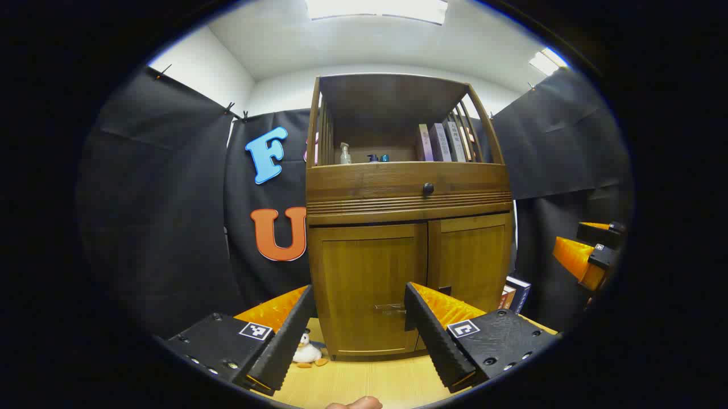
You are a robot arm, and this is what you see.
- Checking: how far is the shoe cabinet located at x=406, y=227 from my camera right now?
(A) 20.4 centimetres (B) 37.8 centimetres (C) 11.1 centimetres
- B
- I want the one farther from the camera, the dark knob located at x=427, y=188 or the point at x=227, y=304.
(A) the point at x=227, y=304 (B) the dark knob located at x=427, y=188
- A
